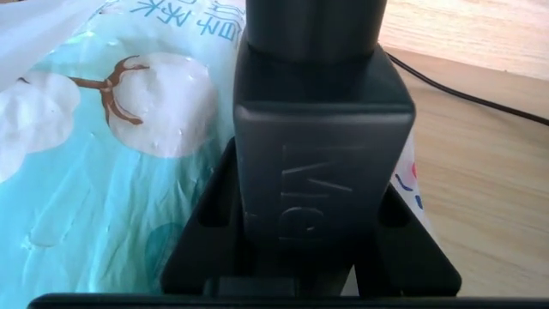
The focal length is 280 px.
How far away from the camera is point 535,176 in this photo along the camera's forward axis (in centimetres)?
20.8

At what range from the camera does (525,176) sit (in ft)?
0.68

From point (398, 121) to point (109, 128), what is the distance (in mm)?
88

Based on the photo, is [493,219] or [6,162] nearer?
[6,162]

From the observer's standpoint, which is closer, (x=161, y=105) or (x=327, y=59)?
(x=327, y=59)

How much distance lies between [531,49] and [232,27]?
15.95 inches

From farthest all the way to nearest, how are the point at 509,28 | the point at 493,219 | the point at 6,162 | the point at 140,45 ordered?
the point at 509,28 → the point at 493,219 → the point at 140,45 → the point at 6,162

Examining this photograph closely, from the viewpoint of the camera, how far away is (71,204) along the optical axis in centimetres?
7.4

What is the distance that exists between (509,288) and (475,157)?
105mm

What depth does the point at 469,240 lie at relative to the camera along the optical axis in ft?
0.53

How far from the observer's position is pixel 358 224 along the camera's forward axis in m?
0.07

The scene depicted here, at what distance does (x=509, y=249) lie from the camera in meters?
0.16

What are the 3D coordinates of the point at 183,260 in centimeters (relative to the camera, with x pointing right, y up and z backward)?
(-2.2, -2.5, -6.8)

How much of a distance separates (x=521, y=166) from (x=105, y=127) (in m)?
0.28

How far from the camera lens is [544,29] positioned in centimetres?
32.7

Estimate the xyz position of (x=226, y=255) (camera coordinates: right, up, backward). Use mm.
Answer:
(-12, -25, -69)

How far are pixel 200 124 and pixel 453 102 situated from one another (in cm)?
27.3

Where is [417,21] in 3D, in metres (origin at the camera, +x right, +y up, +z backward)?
(0.192, 0.182, -0.370)

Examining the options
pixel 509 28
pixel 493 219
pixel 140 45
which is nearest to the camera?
pixel 140 45

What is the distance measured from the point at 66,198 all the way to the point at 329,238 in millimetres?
72

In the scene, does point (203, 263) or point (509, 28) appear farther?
point (509, 28)

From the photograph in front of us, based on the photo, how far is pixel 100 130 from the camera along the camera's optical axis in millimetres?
91

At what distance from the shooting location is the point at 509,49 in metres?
0.35
